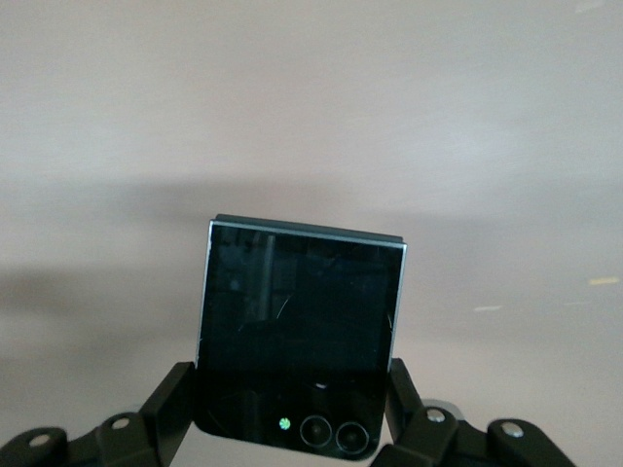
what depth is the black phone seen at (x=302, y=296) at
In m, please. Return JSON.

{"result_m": 0.134}

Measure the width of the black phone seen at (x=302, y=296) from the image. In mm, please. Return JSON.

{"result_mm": 69}

